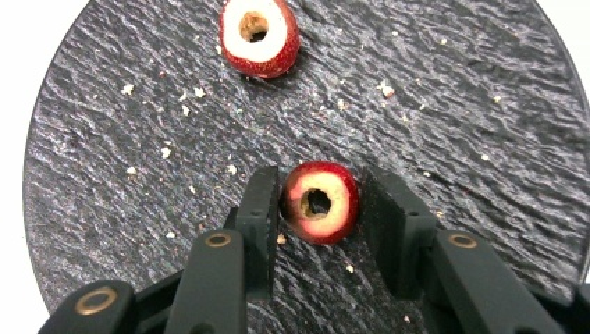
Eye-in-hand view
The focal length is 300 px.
1. Need depth of point (120, 205) from the camera. Round it. Tell me briefly.
13 cm or so.
2. Tell me the distance between the camera and the plate at (451, 105). Round it. Answer in a sentence.
The camera is 11 cm from the plate at (451, 105).
3. Distance from camera to point (118, 28): does it exceed 8 cm? Reply YES or NO.
YES
